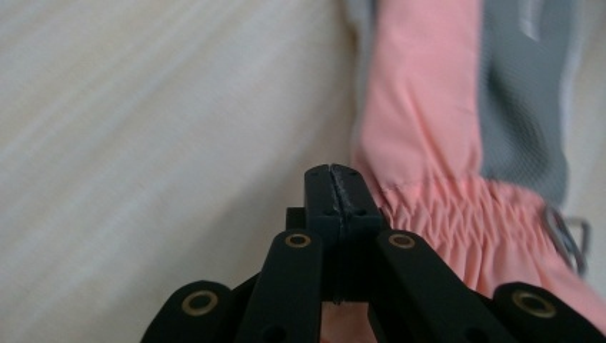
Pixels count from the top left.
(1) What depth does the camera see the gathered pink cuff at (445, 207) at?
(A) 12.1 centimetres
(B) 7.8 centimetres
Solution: (A) 12.1 centimetres
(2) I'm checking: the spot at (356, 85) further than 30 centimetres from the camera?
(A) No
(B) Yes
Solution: (A) No
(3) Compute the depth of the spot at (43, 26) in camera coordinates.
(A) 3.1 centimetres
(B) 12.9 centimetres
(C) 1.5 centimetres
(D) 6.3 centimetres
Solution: (B) 12.9 centimetres
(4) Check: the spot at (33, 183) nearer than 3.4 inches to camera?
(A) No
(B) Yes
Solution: (A) No
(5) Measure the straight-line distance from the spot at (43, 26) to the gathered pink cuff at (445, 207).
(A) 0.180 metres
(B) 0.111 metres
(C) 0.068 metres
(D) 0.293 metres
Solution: (A) 0.180 metres
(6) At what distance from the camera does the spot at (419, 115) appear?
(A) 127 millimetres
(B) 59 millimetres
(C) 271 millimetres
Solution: (A) 127 millimetres
